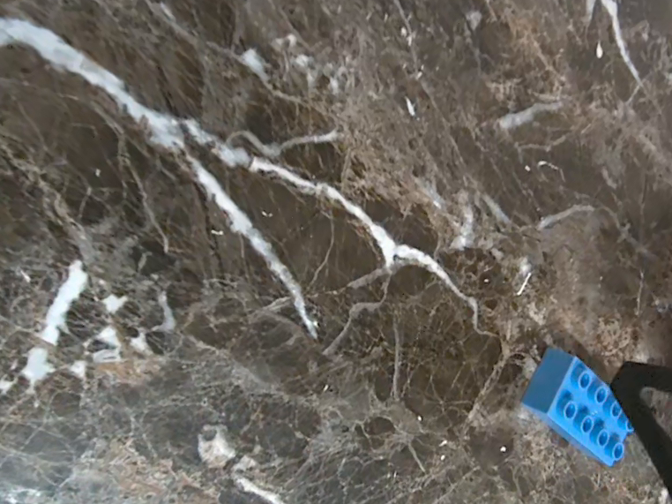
width of the blue brick at (568, 397)?
A) 1.9 cm B) 3.4 cm C) 1.1 cm D) 0.6 cm
B

Give the depth of the blue brick at (568, 397) relative to the camera.
A) 64.5 cm B) 30.0 cm
B

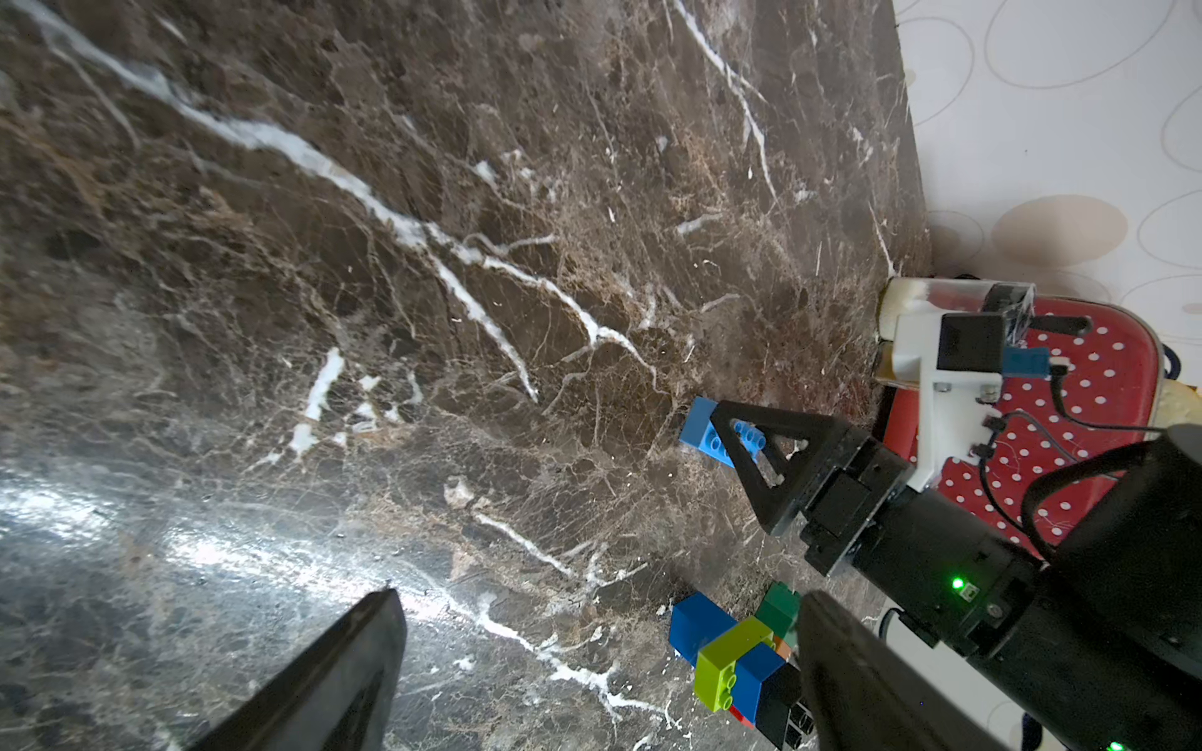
Give the depth of the blue brick at (703, 621) relative to the camera.
A) 133.3 cm B) 65.0 cm C) 31.7 cm D) 273.3 cm
C

